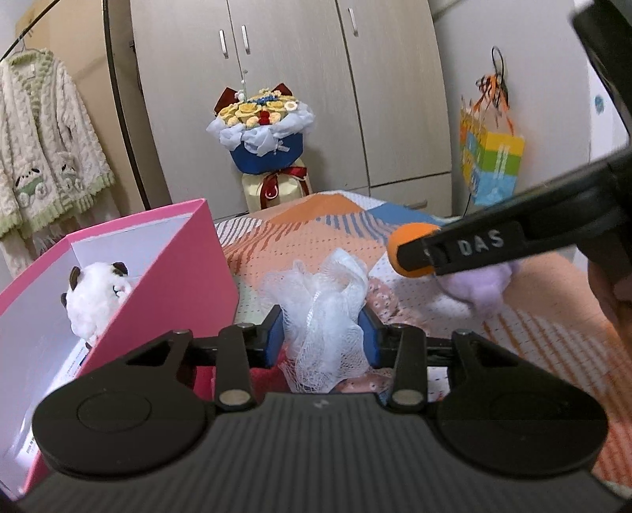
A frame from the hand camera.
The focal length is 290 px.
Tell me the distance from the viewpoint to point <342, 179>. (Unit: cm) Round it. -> 100 cm
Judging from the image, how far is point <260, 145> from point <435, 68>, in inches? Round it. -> 28 in
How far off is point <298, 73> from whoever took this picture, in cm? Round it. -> 83 cm
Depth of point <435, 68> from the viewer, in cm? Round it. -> 86 cm
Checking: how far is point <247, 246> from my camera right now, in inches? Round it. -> 14 in
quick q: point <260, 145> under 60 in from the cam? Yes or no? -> yes
